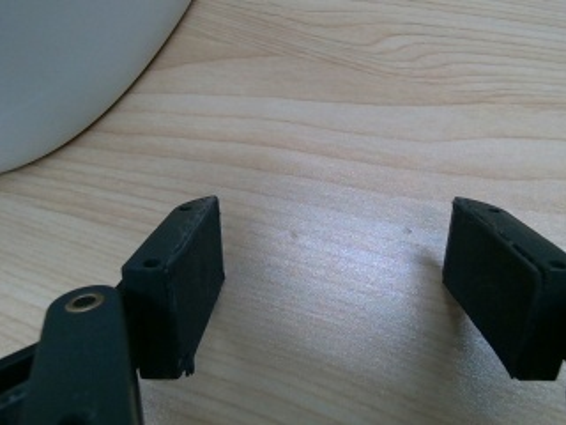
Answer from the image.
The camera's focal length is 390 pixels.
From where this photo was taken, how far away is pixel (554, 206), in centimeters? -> About 11.6 cm.
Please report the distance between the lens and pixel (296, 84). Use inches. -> About 5.7 in.
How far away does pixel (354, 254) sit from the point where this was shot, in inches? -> About 4.4 in.
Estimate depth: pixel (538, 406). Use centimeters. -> About 9.1 cm.
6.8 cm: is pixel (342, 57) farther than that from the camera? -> Yes.
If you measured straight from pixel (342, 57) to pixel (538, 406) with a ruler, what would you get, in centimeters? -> About 13.0 cm.
